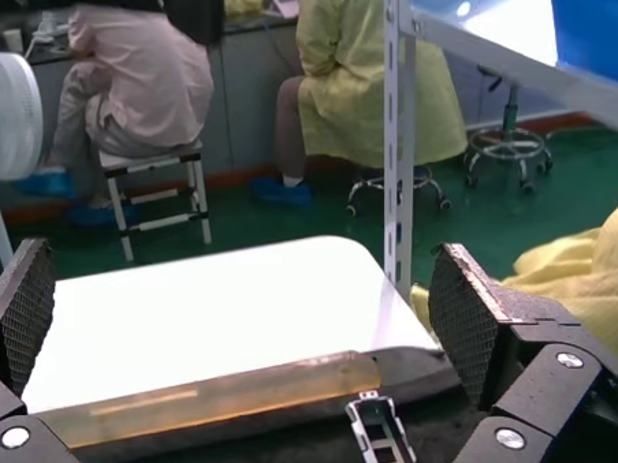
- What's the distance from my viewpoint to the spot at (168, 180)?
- 2.41 meters
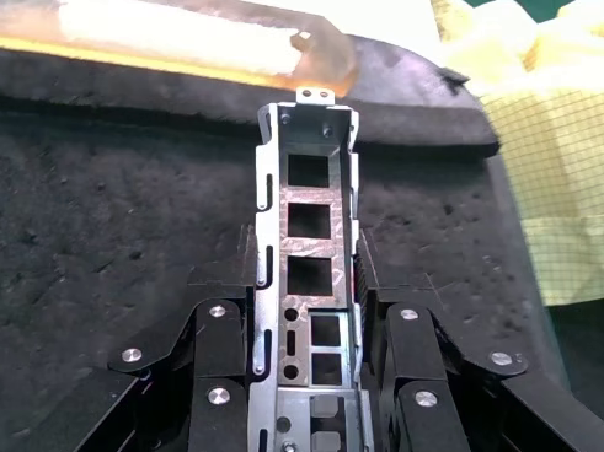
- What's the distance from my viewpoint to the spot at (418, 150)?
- 0.22 meters
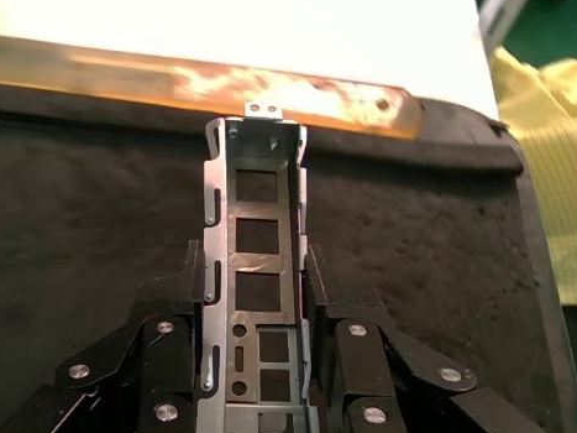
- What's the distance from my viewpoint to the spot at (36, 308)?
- 0.25 meters
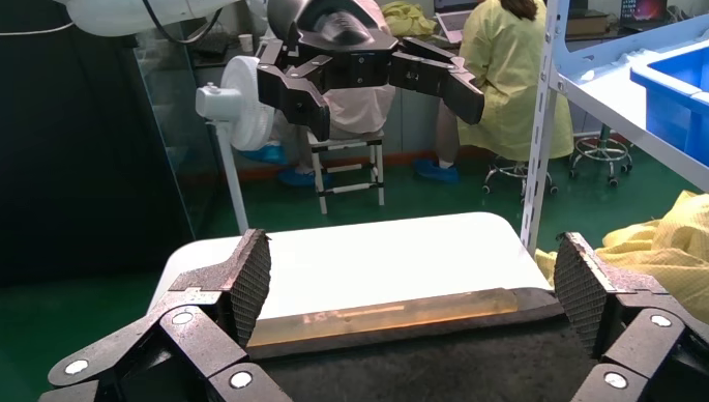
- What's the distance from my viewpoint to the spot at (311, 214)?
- 2.36 meters
